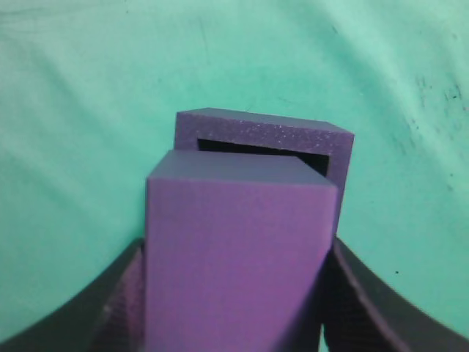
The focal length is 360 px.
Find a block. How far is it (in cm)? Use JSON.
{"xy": [239, 224], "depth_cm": 10.6}
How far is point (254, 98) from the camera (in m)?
0.24
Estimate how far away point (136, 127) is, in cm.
25.1
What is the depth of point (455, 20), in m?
0.21
